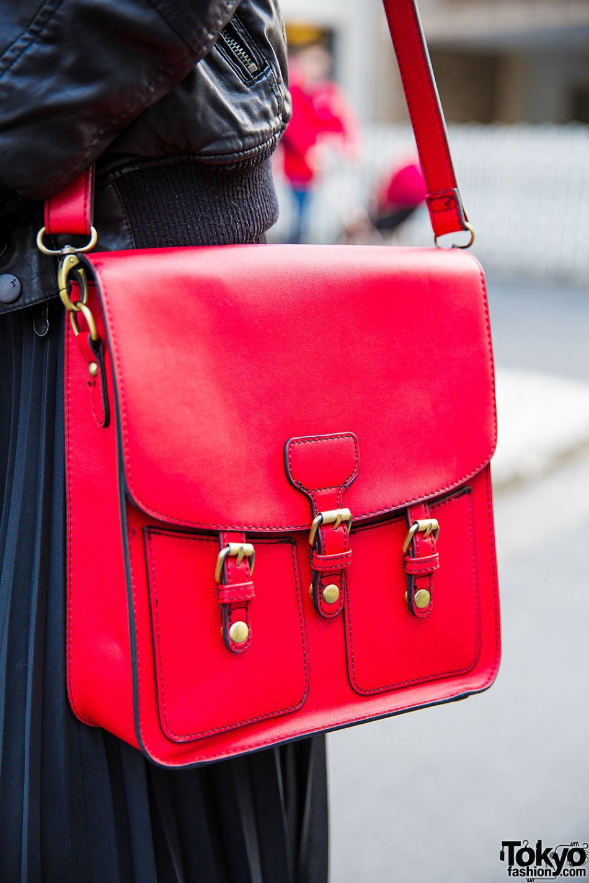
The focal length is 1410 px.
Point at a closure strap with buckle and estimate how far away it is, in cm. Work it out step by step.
Location: (328, 512)
Endpoints: (322, 436), (330, 618)
Size in pixels = √((330 − 322)² + (618 − 436)²) = 182 px
True size ≈ 12.5 cm
Distance = focal length × true size ÷ size in pixels = 1410 × 12.5 ÷ 182 = 96.8 cm
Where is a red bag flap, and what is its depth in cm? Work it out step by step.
Location: (295, 376)
Endpoints: (118, 380), (489, 369)
Size in pixels = √((489 − 118)² + (380 − 369)²) = 371 px
True size ≈ 25.1 cm
Distance = focal length × true size ÷ size in pixels = 1410 × 25.1 ÷ 371 = 95.4 cm
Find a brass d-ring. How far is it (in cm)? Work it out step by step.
Location: (66, 247)
Endpoints: (37, 245), (97, 240)
Size in pixels = √((97 − 37)² + (245 − 240)²) = 60 px
True size ≈ 3.8 cm
Distance = focal length × true size ÷ size in pixels = 1410 × 3.8 ÷ 60 = 89.3 cm
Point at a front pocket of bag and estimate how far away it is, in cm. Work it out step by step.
Location: (199, 643)
Endpoints: (203, 537), (240, 726)
Size in pixels = √((240 − 203)² + (726 − 537)²) = 193 px
True size ≈ 12.6 cm
Distance = focal length × true size ÷ size in pixels = 1410 × 12.6 ÷ 193 = 92.1 cm
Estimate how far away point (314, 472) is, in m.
0.962
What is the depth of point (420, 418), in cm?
103.0
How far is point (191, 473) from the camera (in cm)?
91.7
